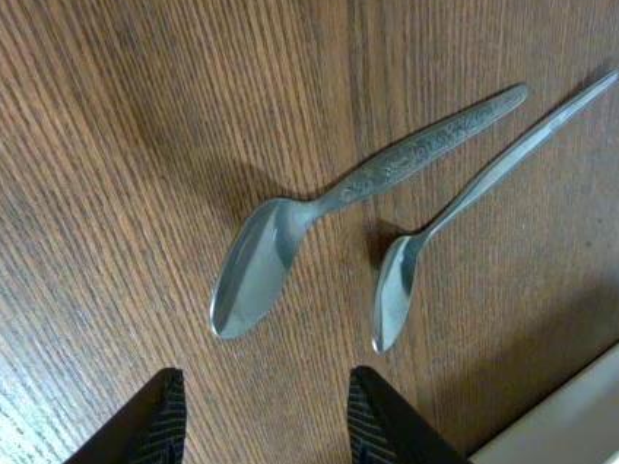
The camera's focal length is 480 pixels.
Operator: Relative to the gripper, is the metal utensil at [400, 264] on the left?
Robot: No.
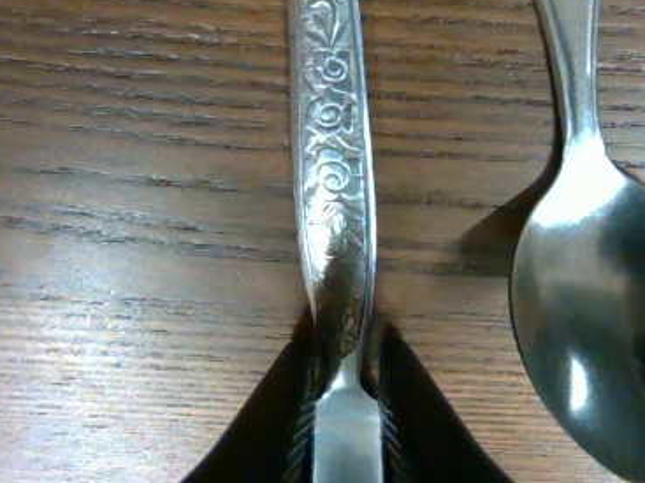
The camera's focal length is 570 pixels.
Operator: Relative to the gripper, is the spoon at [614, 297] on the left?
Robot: No.
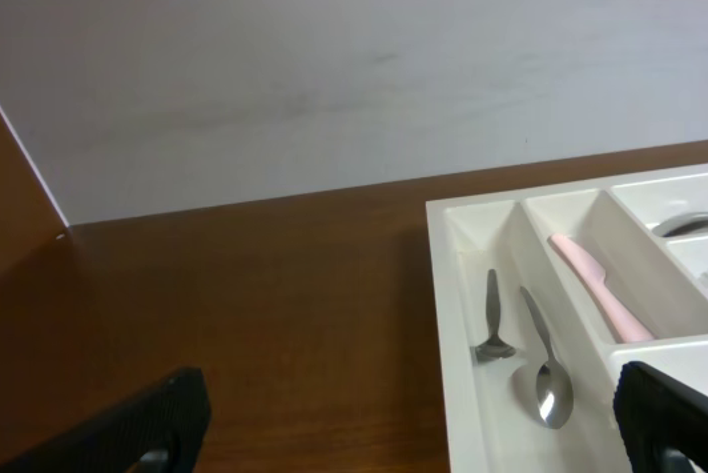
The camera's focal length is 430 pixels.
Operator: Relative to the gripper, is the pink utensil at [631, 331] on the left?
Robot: No.
